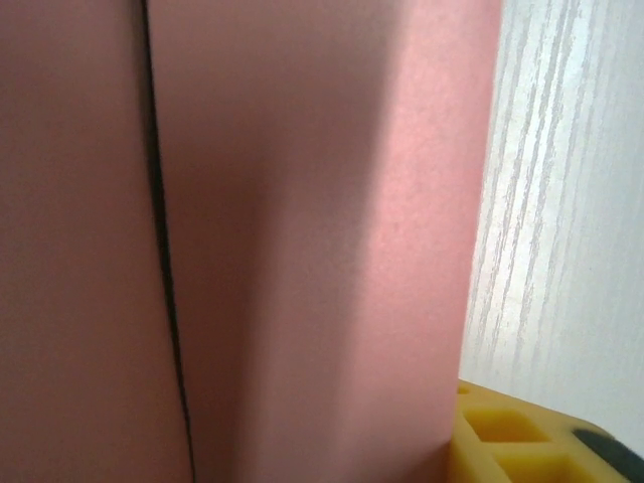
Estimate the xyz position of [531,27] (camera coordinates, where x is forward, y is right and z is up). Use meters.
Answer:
(0.142, 0.078, 0.078)

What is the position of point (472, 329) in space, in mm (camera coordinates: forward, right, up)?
(161, 63, -36)

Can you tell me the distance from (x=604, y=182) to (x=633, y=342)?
6.6 cm

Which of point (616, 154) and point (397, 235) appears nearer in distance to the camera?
point (397, 235)

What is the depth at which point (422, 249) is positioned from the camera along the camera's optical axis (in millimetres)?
57

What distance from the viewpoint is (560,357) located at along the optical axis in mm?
161

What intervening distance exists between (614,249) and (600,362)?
4.7 centimetres

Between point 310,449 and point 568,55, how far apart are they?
160mm

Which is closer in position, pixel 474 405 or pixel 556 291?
pixel 474 405

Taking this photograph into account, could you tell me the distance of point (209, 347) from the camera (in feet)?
0.19

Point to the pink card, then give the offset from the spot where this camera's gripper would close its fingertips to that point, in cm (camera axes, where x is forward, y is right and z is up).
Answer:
(322, 222), offset (-3.8, -0.1, 3.7)

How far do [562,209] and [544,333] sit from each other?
5.1 centimetres

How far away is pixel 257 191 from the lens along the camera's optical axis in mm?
54

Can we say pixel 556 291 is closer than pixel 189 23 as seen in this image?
No

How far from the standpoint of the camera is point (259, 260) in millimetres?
56

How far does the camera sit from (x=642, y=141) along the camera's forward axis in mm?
146

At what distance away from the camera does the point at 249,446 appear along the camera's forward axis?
0.199ft

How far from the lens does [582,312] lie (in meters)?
0.16
